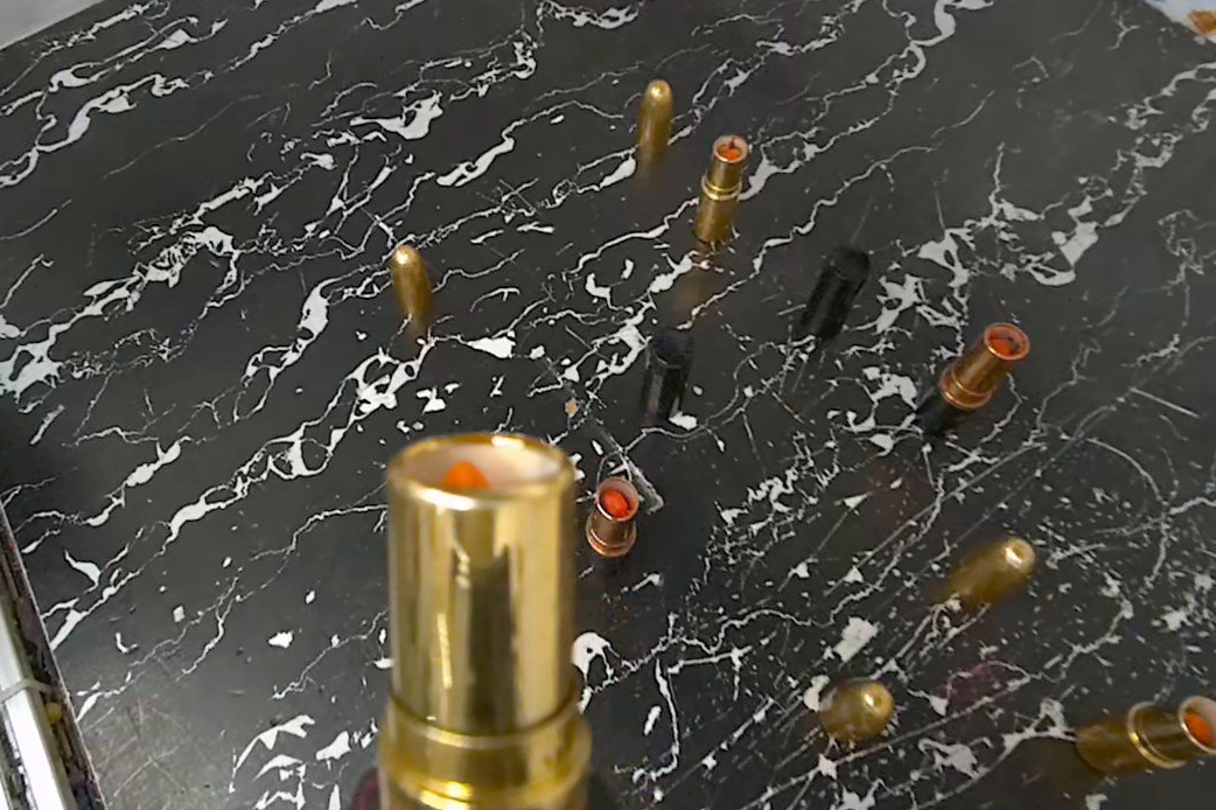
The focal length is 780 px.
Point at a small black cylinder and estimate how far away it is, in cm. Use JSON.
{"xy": [843, 279], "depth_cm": 36.3}
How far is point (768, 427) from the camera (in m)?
0.371
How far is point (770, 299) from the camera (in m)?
0.404
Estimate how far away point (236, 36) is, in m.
0.524
